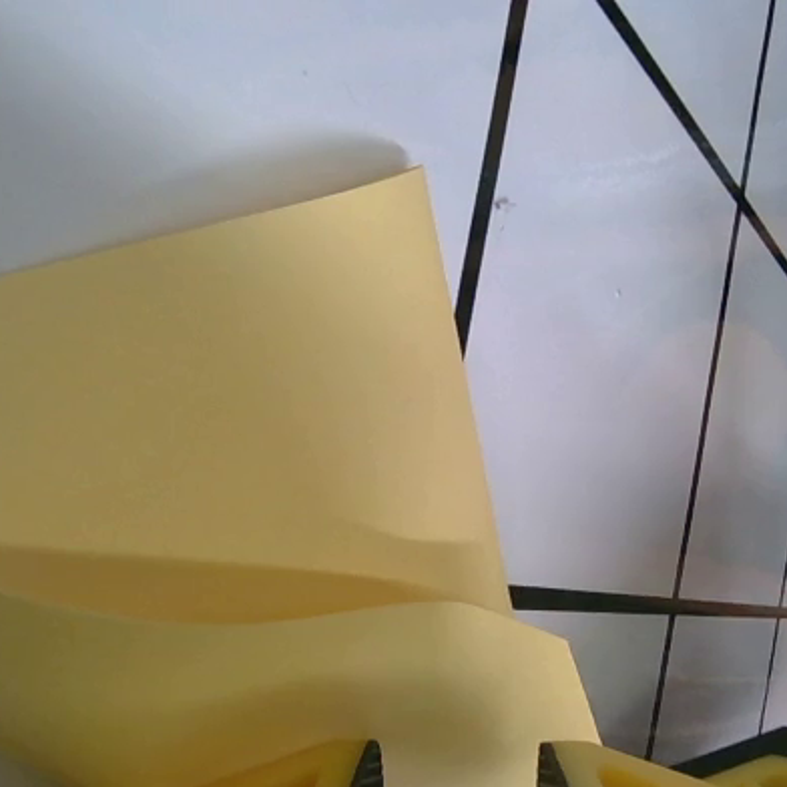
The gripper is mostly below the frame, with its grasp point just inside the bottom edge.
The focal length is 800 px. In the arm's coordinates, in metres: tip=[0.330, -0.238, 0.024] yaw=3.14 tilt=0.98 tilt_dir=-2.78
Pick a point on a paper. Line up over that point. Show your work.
Paper: pixel (173, 444)
Where the gripper would land: (380, 745)
Error right in the image ≈ -0.025 m
Error up in the image ≈ 0.041 m
Image right, in the arm's axes = (cos(yaw), sin(yaw)) = (cos(3.14), sin(3.14)) = (-1.000, 0.002)
Image up, in the arm's axes = (-sin(yaw), cos(yaw)) = (-0.002, -1.000)
Move = error right × image right + error up × image up = -0.025 × (-1.000, 0.002) + 0.041 × (-0.002, -1.000) = (0.025, -0.041) m
New position = tip + move = (0.330, -0.238) + (0.025, -0.041) = (0.355, -0.279) m
Length of the move = √(0.025² + (-0.041)²) = 0.048 m
Lined up to begin with (within 0.02 m)? 0.048 ≥ 0.02, so no
